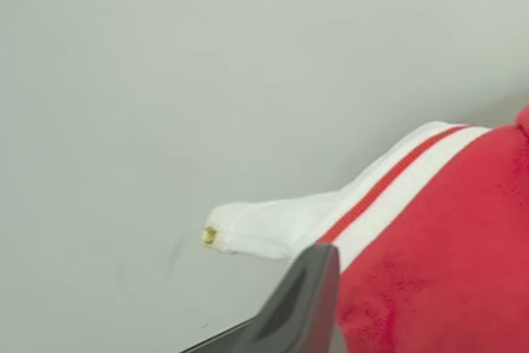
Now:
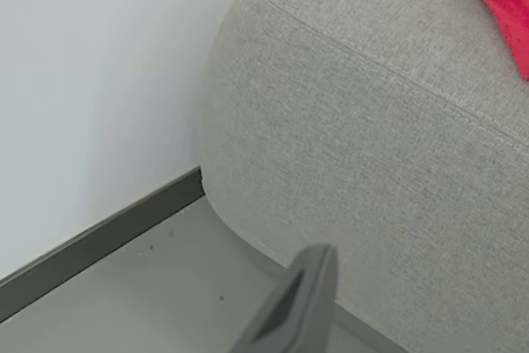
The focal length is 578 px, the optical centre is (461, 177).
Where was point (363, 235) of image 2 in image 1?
hidden
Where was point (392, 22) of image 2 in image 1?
out of view
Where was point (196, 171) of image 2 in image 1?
hidden
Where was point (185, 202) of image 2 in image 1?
hidden
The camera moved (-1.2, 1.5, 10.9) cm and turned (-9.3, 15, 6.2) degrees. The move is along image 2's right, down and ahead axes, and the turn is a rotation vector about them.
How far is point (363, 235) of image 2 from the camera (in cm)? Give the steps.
Same point in image 1: hidden, so can't triangulate
Depth ≈ 41.6 cm
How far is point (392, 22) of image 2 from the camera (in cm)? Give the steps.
Same point in image 1: out of view, so can't triangulate
Depth ≈ 39.2 cm
